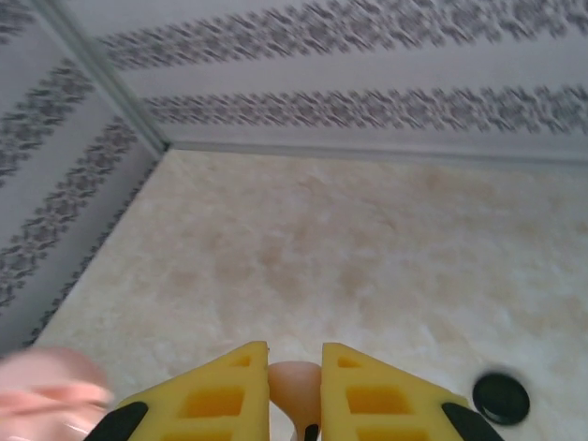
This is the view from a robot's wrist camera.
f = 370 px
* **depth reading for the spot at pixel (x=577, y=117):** 17.7 in
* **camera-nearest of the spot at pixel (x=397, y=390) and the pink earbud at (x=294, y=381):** the spot at pixel (x=397, y=390)
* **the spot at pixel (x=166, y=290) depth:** 22.9 in
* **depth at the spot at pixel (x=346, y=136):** 24.7 in
